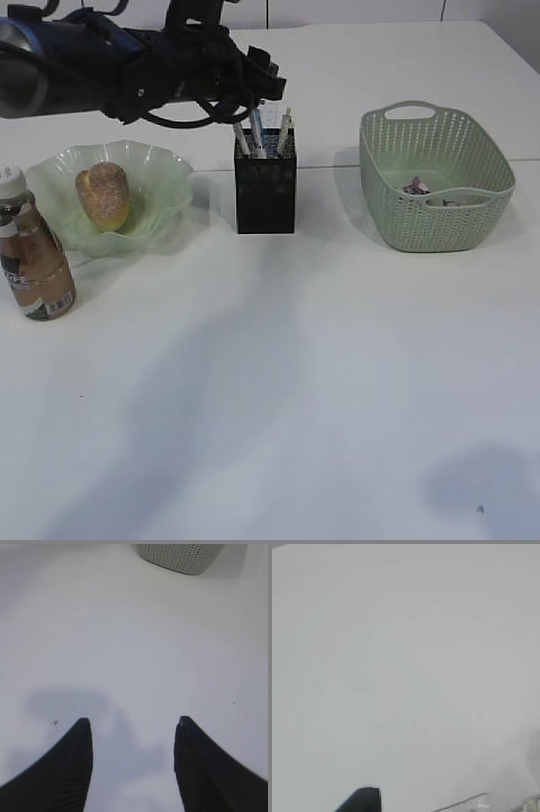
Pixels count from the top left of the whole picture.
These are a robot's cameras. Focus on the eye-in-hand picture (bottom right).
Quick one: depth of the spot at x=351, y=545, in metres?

0.724

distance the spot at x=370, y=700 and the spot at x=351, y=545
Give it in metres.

0.347

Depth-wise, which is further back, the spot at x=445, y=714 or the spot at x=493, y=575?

spot at x=493, y=575

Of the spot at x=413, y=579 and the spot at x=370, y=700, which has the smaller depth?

spot at x=370, y=700

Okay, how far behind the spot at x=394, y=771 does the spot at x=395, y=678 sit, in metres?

0.090

